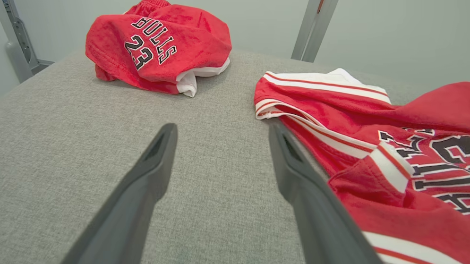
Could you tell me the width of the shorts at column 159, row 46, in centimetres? about 12.2 cm
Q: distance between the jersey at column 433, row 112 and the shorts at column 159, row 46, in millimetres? about 323 mm
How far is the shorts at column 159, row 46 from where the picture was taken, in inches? about 10.7 in
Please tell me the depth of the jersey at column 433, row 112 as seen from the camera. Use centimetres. about 25.0 cm
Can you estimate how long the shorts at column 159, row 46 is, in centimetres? about 17.7 cm
